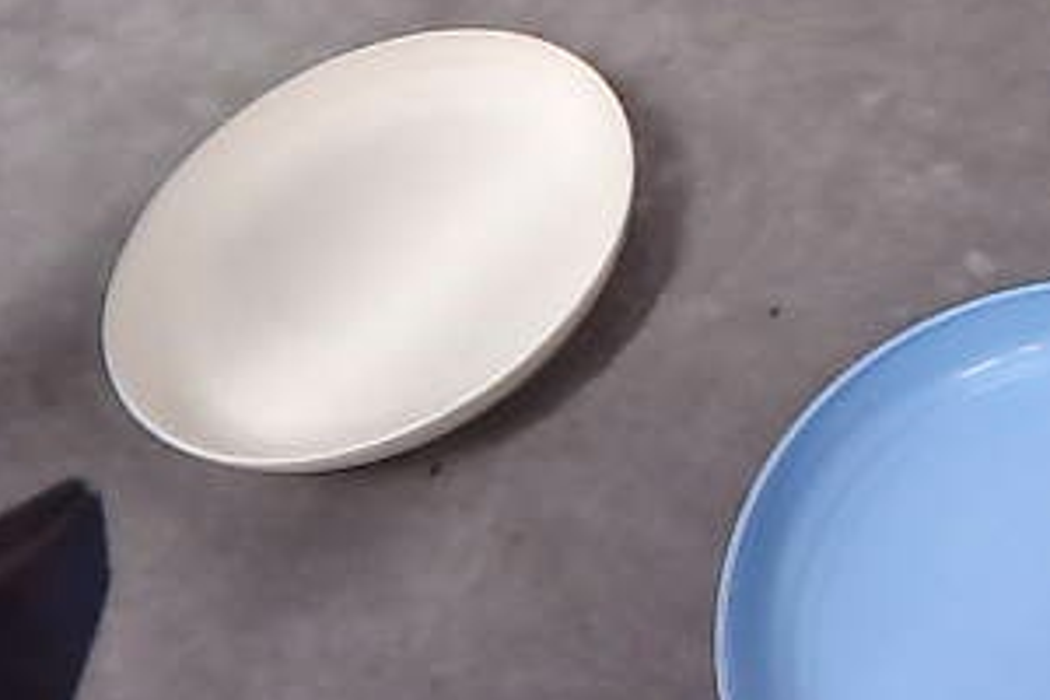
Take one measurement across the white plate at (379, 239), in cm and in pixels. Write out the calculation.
Actual size ≈ 19.8 cm
Edge pixels: (110, 384), (627, 126)
Size in the image = sqrt((627 - 110)^2 + (384 - 126)^2) = 578 px
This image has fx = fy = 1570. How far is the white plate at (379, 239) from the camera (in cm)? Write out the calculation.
Depth = focal length * actual size / size in the image = 1570 * 19.8 / 578 = 53.8 cm
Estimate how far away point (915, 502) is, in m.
0.441
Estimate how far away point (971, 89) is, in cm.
55.5
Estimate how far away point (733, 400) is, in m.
0.494
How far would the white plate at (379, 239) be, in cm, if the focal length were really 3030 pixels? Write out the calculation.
Depth = focal length * actual size / size in the image = 3030 * 19.8 / 578 = 103.8 cm
